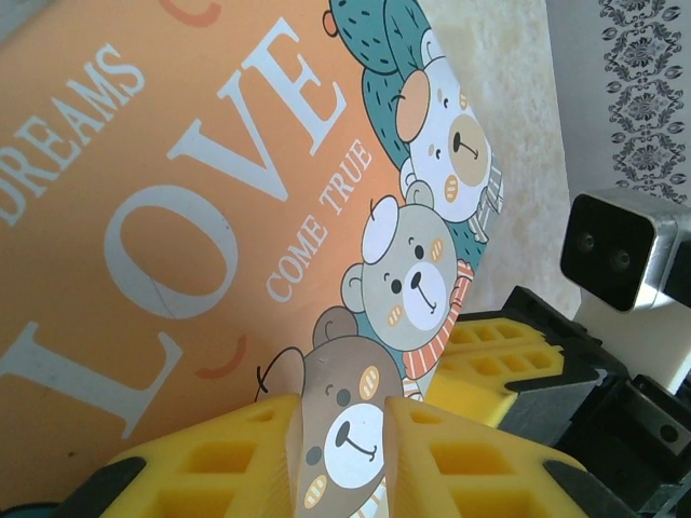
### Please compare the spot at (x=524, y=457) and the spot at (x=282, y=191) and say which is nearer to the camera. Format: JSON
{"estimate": "spot at (x=524, y=457)"}

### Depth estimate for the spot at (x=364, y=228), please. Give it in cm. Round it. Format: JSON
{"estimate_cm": 11}

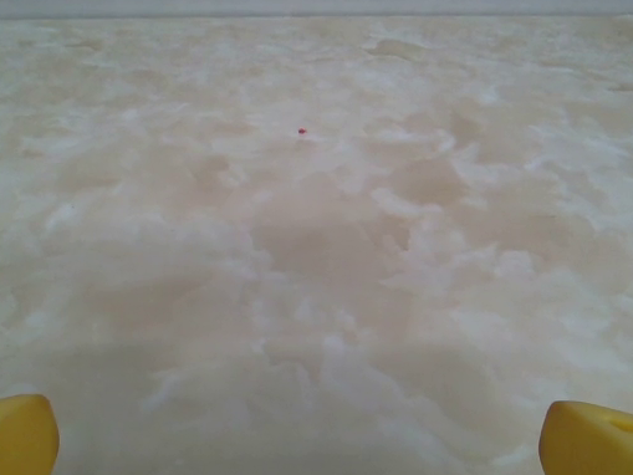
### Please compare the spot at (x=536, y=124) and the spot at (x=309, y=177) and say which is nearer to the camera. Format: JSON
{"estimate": "spot at (x=309, y=177)"}

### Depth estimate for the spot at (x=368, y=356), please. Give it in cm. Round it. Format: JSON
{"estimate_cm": 18}

